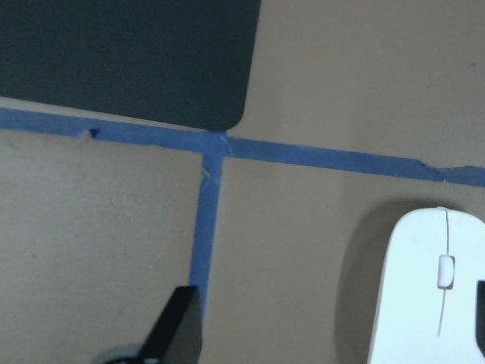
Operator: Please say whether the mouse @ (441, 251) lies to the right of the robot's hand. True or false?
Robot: true
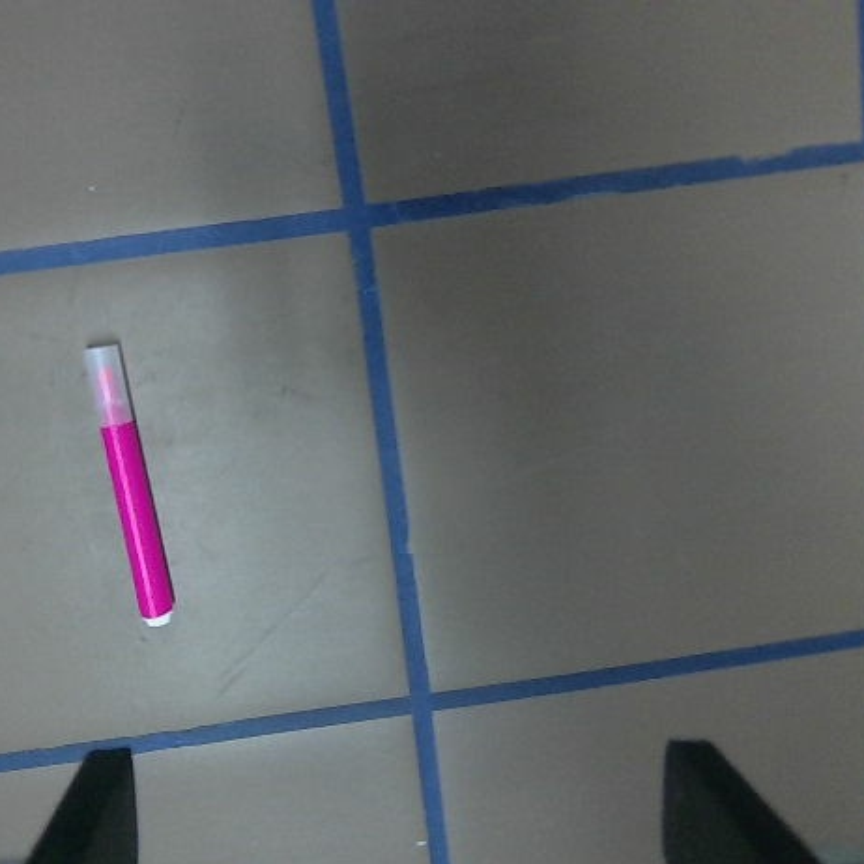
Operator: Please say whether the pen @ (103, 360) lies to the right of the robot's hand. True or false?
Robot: false
